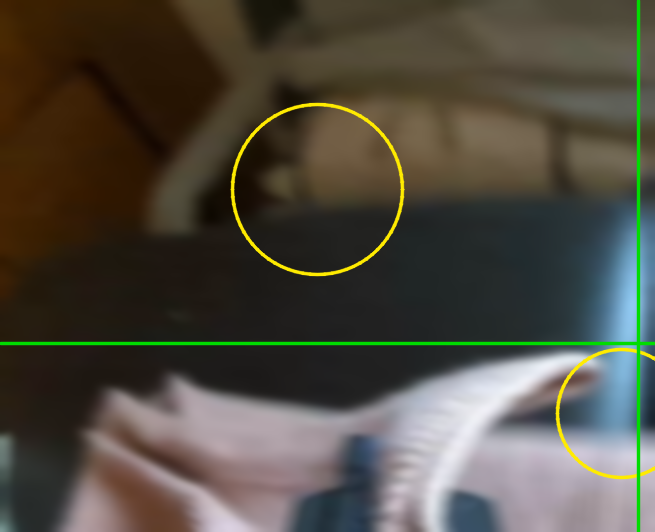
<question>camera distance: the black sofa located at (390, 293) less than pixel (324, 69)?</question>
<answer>Yes</answer>
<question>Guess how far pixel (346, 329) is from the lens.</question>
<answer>Approximately 0.287 metres</answer>
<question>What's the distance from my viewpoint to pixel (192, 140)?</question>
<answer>Approximately 0.757 metres</answer>
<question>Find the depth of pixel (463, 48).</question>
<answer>Approximately 0.545 metres</answer>
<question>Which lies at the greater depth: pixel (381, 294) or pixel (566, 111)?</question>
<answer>Pixel (566, 111)</answer>
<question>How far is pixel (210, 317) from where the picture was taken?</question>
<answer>Approximately 0.360 metres</answer>
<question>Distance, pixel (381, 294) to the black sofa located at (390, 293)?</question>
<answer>Approximately 0.005 metres</answer>
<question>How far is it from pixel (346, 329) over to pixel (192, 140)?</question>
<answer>Approximately 0.563 metres</answer>
